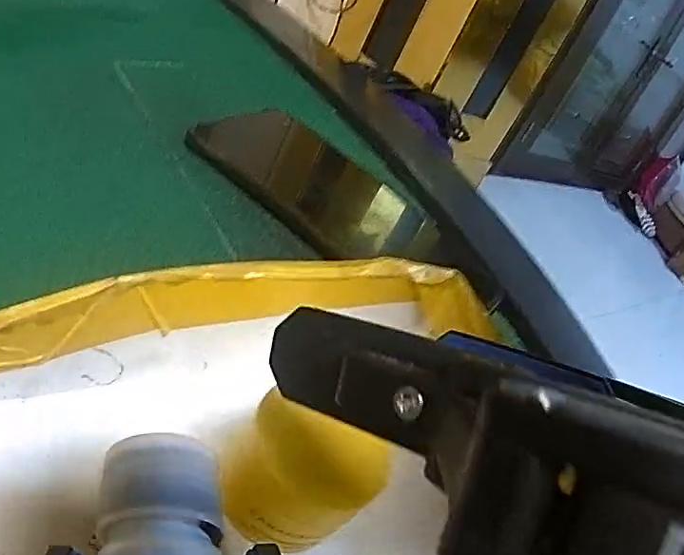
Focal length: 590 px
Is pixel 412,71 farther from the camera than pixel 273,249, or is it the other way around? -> pixel 412,71
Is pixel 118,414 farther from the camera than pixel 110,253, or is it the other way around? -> pixel 110,253
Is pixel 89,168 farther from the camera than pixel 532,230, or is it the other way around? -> pixel 532,230
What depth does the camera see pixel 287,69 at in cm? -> 40.2 centimeters
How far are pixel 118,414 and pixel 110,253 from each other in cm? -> 7.7 centimeters
